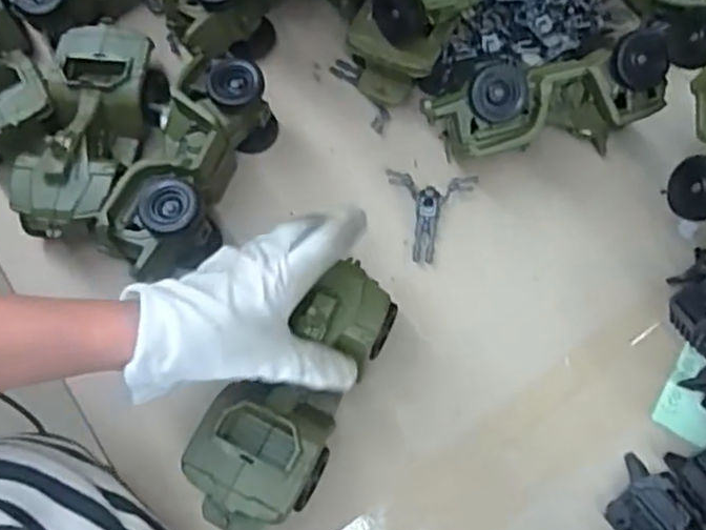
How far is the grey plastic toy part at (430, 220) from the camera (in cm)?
58.9
